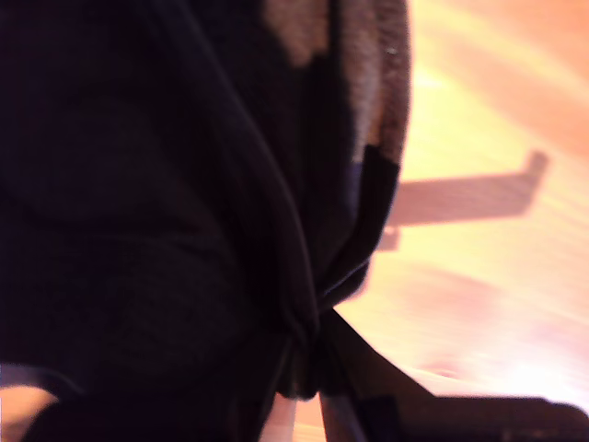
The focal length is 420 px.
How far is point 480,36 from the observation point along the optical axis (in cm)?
9.4

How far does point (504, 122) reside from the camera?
0.11m

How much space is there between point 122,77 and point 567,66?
0.10 meters

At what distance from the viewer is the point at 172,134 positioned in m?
0.11

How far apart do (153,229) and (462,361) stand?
0.408 feet

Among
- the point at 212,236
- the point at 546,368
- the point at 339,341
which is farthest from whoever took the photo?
the point at 546,368

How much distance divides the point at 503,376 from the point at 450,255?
0.08m

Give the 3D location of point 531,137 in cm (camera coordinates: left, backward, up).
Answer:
(-6.0, -10.9, 2.2)

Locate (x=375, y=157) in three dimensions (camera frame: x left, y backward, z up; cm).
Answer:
(-2.0, -11.3, 1.7)

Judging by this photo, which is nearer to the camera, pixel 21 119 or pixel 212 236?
pixel 21 119

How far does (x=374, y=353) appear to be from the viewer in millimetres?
95

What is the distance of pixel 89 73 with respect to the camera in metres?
0.10

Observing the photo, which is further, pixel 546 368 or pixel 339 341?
pixel 546 368

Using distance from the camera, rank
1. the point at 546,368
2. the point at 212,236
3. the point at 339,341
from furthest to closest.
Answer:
the point at 546,368, the point at 212,236, the point at 339,341

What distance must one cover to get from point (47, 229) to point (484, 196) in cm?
12.4

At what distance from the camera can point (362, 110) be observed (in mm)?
105

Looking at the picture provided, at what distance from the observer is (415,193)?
0.12 meters

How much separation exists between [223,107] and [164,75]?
0.049 ft

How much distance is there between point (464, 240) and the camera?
127 mm

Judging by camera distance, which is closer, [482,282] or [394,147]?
[394,147]

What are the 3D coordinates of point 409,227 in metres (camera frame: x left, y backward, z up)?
(-0.032, -0.123, -0.002)

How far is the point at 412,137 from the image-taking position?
4.21 inches
